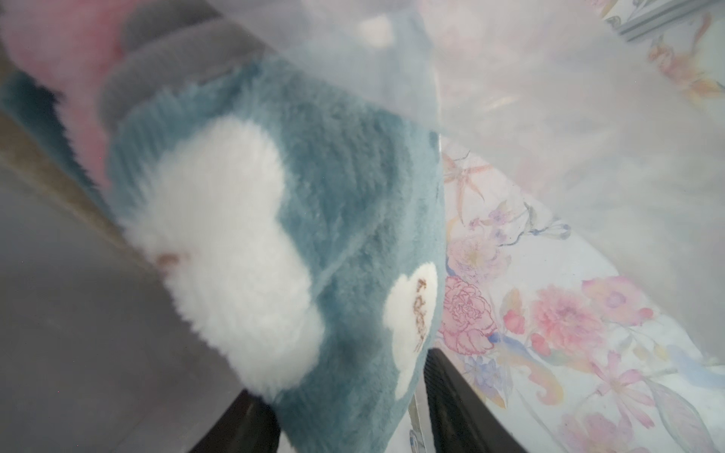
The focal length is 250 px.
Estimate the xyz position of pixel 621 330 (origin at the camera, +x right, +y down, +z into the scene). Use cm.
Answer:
(47.7, 18.5, 46.0)

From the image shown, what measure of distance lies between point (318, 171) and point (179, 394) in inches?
5.60

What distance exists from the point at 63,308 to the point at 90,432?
0.046 meters

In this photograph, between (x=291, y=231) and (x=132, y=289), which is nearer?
(x=291, y=231)

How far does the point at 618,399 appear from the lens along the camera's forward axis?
1.439 ft

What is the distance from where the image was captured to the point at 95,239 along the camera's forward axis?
0.120 m

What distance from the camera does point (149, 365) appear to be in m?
0.122

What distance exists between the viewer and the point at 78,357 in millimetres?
101

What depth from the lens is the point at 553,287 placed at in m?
0.511

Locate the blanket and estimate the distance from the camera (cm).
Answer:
[333, 196], 6.6 cm

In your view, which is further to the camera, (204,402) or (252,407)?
(204,402)

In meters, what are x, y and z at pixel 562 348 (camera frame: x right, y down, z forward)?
(0.386, 0.227, 0.481)

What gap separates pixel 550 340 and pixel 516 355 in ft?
0.224

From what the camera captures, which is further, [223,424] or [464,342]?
[464,342]

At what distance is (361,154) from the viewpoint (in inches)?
2.71

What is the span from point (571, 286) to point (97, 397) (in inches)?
26.07

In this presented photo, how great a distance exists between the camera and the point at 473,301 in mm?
552

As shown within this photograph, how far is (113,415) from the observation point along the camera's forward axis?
0.343 ft
